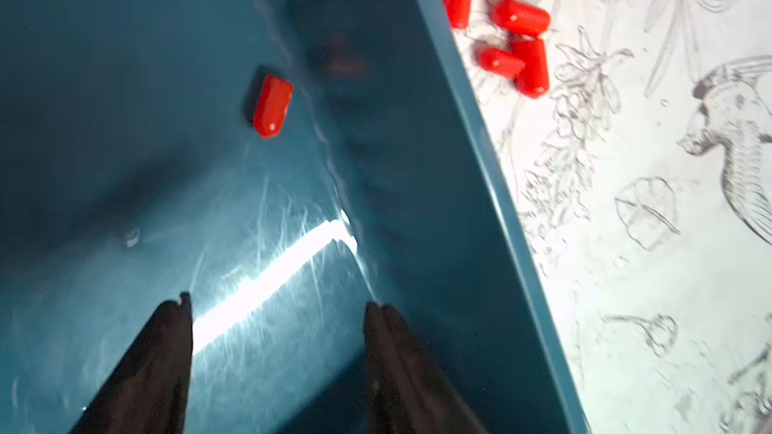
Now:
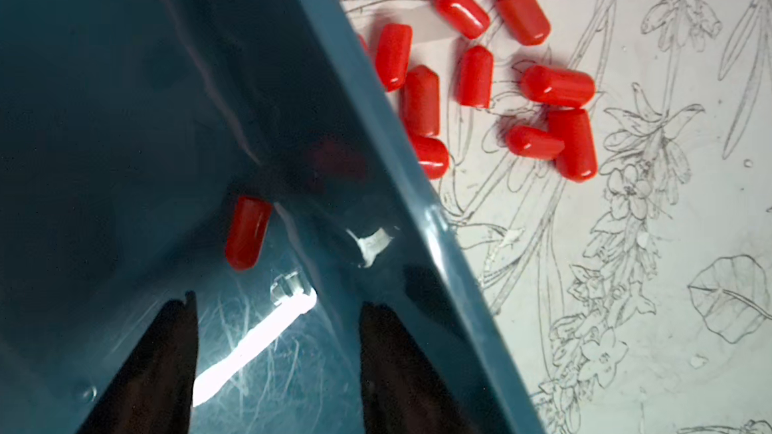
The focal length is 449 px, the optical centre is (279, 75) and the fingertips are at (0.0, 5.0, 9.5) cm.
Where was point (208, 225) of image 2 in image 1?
[240, 97]
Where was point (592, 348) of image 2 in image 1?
[538, 242]
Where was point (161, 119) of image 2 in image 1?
[209, 2]
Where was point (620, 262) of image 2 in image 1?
[563, 173]
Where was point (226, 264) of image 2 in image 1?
[255, 133]
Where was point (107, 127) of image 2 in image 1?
[165, 4]
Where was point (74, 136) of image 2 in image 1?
[136, 9]
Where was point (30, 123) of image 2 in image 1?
out of view
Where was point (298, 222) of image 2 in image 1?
[316, 101]
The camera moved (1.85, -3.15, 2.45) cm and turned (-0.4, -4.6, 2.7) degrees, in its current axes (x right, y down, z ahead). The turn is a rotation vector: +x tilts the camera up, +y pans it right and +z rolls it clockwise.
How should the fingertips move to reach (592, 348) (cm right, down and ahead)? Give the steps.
Same point in image 1: (538, 242)
Lens distortion: small
Without the rotation = (538, 242) rotated by (0.4, 4.6, -2.7) degrees = (596, 233)
Parallax in y = 233 − 348 = -115 px
Pixels from centre = 233 − 75 = 158 px
Depth = (focal length × move down − pixels from centre × move ahead) ÷ parallax = (449 × (-3.15) − 158 × 2.45) ÷ (-115) = (-1414.35 − 387.1) ÷ (-115) = -1801.45 ÷ (-115) = 15.7 cm
Right of the camera ≈ 11.0 cm
Down from the camera ≈ 9.0 cm
Offset = (right, down, depth) − fingertips = (11.0, 9.0, 15.7) − (0.0, 5.0, 9.5) = (11.0, 4.0, 6.2) cm
Between the fingers? no
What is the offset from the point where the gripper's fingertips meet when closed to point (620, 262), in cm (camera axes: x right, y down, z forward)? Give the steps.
Same point in image 1: (563, 173)
Lens distortion: small
Without the rotation = (563, 173) rotated by (0.4, 4.6, -2.7) degrees = (620, 160)
Parallax in y = 160 − 262 = -102 px
Pixels from centre = 160 − 75 = 85 px
Depth = (focal length × move down − pixels from centre × move ahead) ÷ parallax = (449 × (-3.15) − 85 × 2.45) ÷ (-102) = (-1414.35 − 208.25) ÷ (-102) = -1622.6 ÷ (-102) = 15.9 cm
Right of the camera ≈ 12.2 cm
Down from the camera ≈ 6.2 cm
Offset = (right, down, depth) − fingertips = (12.2, 6.2, 15.9) − (0.0, 5.0, 9.5) = (12.2, 1.2, 6.4) cm
Between the fingers? no
